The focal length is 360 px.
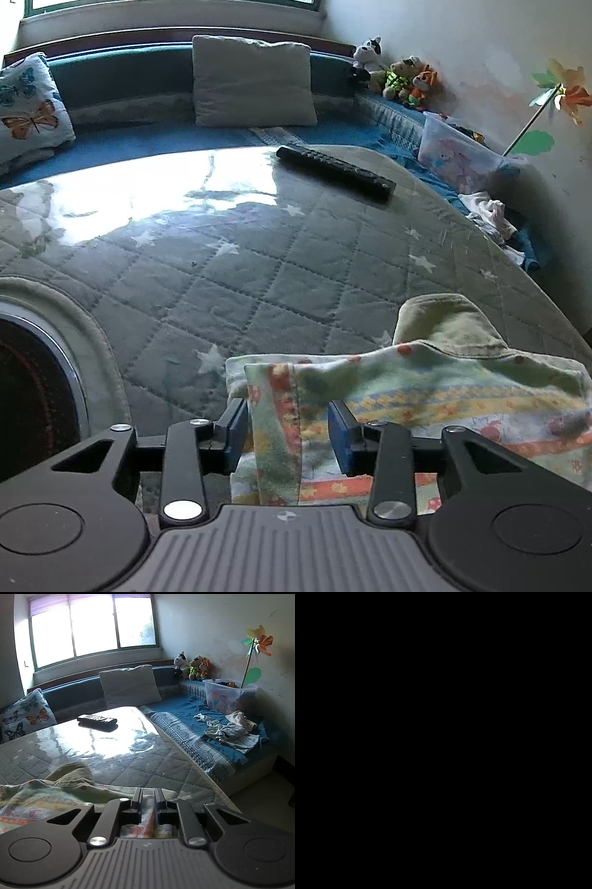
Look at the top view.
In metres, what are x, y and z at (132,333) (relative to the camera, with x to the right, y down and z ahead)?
(-0.112, 0.024, 0.226)

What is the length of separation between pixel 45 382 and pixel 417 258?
0.347 metres

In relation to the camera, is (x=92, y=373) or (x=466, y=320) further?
(x=466, y=320)

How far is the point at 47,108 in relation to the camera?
103.5cm

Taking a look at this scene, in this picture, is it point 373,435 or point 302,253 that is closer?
point 373,435

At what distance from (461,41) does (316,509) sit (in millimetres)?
1999

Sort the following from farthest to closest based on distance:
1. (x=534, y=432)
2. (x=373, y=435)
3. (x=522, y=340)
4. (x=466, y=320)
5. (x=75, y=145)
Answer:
(x=75, y=145) → (x=522, y=340) → (x=466, y=320) → (x=534, y=432) → (x=373, y=435)

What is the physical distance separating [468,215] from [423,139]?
515mm

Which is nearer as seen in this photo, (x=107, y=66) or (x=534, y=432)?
(x=534, y=432)

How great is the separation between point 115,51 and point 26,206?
1.472 metres

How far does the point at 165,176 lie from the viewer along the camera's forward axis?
1.279ft

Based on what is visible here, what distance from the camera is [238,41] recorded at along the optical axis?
1.357 m

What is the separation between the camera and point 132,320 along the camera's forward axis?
9.18 inches

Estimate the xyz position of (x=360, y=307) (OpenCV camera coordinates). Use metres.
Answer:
(0.052, 0.009, 0.284)

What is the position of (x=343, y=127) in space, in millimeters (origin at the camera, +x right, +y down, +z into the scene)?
(248, -887, 1718)

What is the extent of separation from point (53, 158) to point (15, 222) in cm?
112.4

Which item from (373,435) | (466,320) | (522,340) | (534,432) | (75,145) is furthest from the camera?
(75,145)

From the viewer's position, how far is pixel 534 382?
0.785ft

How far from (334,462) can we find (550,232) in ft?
5.016

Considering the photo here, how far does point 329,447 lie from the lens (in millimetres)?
178

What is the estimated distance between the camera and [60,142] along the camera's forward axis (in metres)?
1.106

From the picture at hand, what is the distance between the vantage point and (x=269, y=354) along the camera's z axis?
21.9 cm

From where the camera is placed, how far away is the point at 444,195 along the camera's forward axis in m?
1.273
